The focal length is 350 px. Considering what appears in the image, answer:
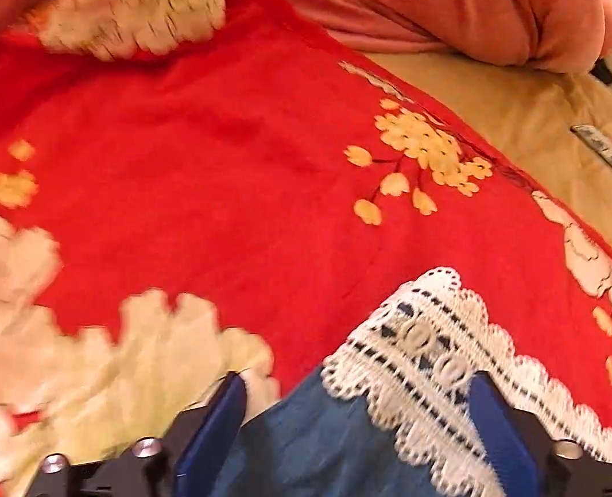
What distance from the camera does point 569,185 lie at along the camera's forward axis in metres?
0.249

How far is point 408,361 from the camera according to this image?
11.8 cm

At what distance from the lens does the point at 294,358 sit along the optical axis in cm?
13.8

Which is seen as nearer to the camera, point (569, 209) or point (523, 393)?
point (523, 393)

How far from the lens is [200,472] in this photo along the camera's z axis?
0.234 ft

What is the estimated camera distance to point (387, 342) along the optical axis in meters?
0.121

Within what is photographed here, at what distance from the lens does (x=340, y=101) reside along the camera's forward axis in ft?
0.772

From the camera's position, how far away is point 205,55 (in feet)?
0.823

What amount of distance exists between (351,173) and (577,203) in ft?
0.680

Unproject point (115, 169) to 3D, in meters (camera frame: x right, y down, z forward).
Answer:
(-0.116, -0.050, 0.190)

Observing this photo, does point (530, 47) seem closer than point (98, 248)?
No

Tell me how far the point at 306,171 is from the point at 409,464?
5.96 inches

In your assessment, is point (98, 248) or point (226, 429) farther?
point (98, 248)

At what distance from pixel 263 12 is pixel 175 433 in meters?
0.340

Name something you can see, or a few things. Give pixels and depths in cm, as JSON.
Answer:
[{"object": "red floral blanket", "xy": [219, 199], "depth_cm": 18.1}, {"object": "tan bedsheet", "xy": [546, 113], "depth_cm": 32.8}]

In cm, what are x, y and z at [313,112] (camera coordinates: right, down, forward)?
(0.3, -9.1, 22.3)

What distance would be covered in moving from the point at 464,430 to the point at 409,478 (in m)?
0.027

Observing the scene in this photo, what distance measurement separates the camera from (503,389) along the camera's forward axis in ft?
0.356
